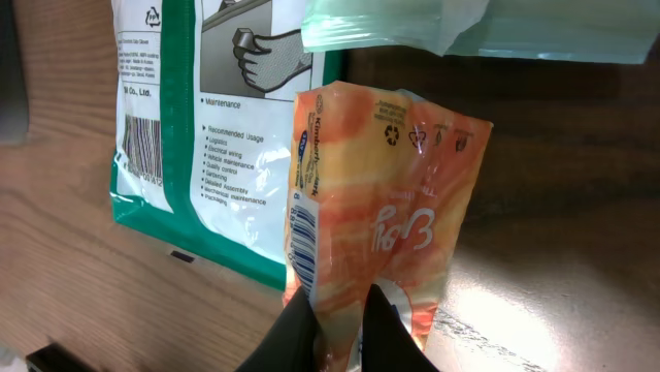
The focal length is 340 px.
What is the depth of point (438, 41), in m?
0.08
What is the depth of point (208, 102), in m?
0.13
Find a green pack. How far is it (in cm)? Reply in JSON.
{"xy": [217, 66], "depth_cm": 12.7}
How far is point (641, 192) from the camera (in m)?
0.08
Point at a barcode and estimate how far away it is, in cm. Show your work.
Location: (142, 146)
Opposite edges: (141, 118), (143, 177)
Size in pixels = √((143 − 141)² + (177 − 118)²) = 59 px
Actual size ≈ 2.9 cm
Depth = focal length × actual size ÷ size in pixels = 340 × 2.9 ÷ 59 = 16.7 cm
